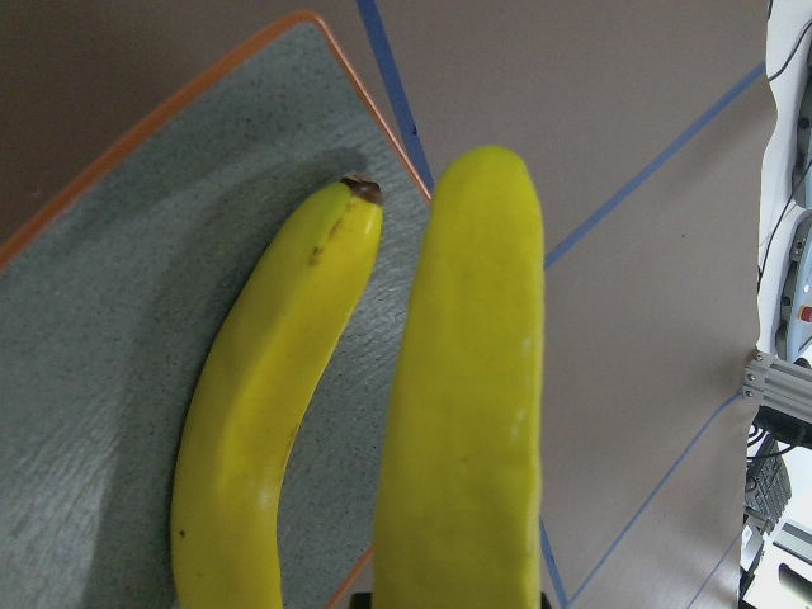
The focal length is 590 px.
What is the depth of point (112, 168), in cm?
16.7
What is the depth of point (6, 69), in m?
0.191
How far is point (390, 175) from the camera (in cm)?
23.0
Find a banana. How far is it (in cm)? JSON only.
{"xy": [461, 468], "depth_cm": 12.4}
